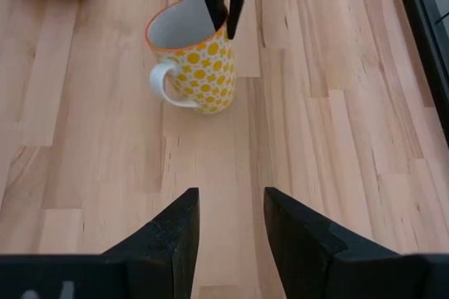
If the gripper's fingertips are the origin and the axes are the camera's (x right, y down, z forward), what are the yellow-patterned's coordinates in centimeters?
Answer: -1.8, -9.2, 17.6
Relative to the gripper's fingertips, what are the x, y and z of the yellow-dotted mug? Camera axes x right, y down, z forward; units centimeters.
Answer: -2.7, -11.3, 13.6
